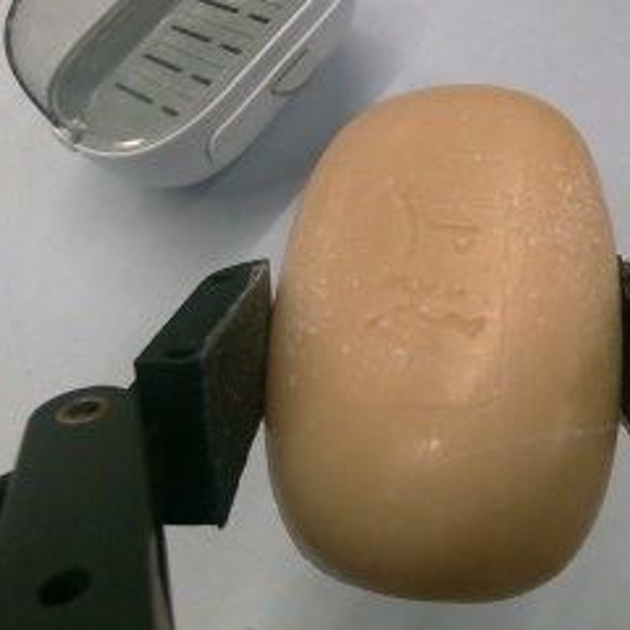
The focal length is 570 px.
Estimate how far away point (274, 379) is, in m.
0.09
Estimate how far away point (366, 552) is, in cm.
8.0
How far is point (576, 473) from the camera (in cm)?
8.1
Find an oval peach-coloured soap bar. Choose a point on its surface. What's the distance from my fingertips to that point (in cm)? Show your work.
Where the fingertips would meet: at (424, 290), depth ≈ 10.8 cm
Oval peach-coloured soap bar: at (442, 360), depth ≈ 8.1 cm
Ahead = object depth − fingertip depth = 8.1 − 10.8 = -2.7 cm
Right of the fingertips ≈ 0.1 cm
Down from the fingertips ≈ 1.1 cm
Distance = √(ahead² + right² + down²) = √((-2.7)² + 0.1² + 1.1²) = 2.9 cm
